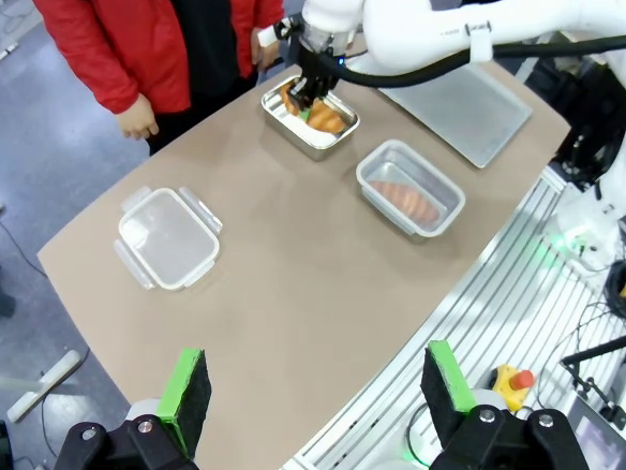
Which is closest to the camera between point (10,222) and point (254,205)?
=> point (254,205)
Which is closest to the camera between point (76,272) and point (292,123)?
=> point (76,272)
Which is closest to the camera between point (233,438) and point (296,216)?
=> point (233,438)
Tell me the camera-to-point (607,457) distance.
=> 60.8 centimeters
